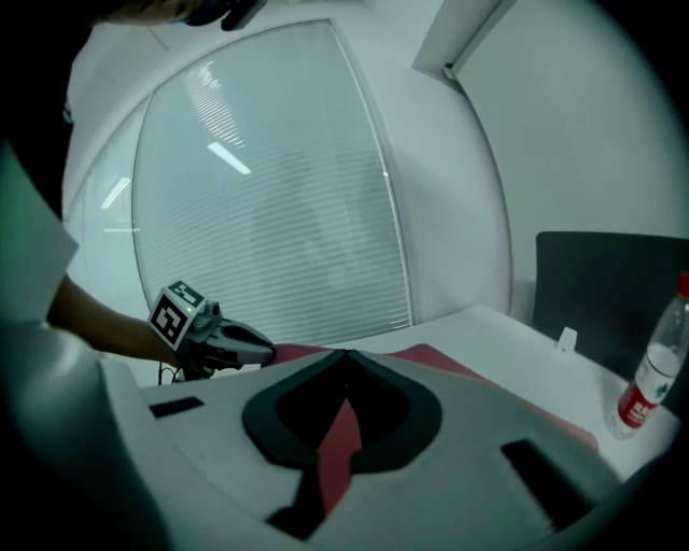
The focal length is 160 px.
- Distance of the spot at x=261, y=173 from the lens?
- Somewhere near 18.0 inches.
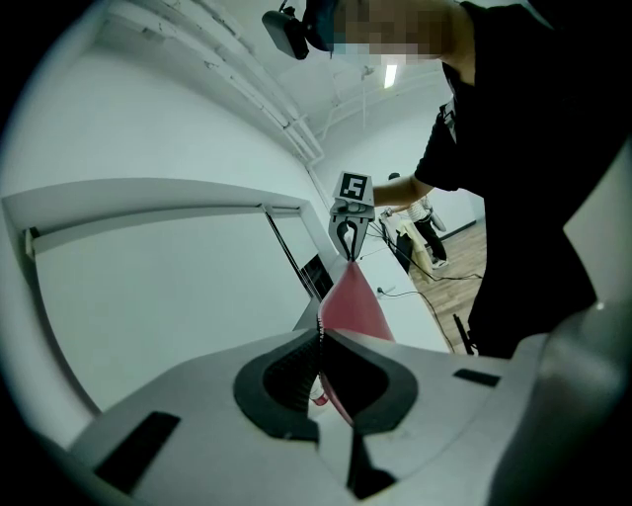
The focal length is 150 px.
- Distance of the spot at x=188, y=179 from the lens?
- Somewhere near 17.6 inches.
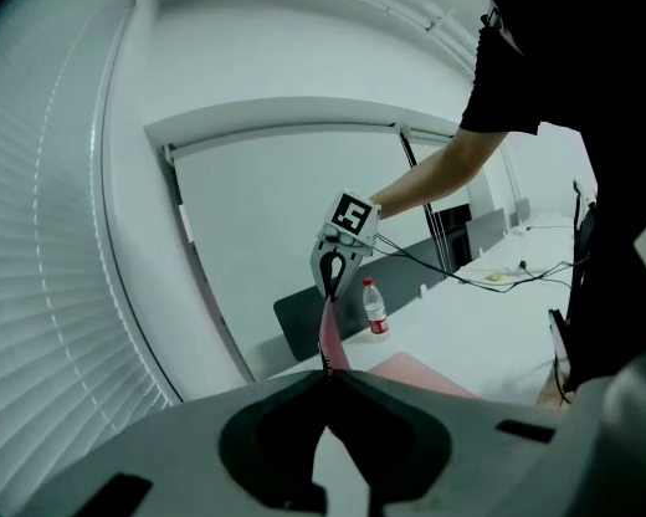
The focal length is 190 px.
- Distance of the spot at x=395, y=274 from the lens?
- Somewhere near 30.2 inches.
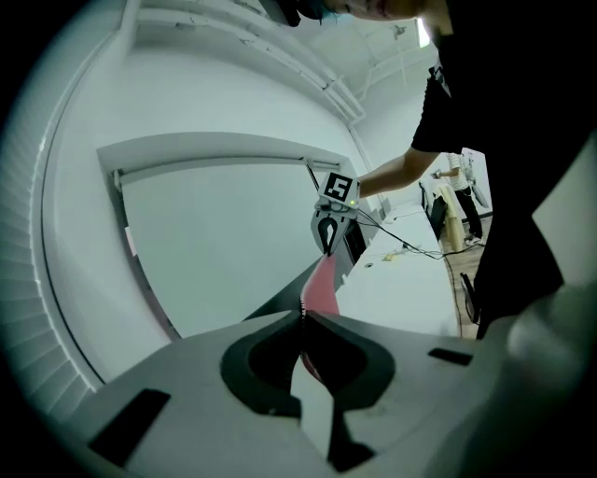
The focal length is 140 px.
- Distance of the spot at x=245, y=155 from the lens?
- Somewhere near 30.7 inches.
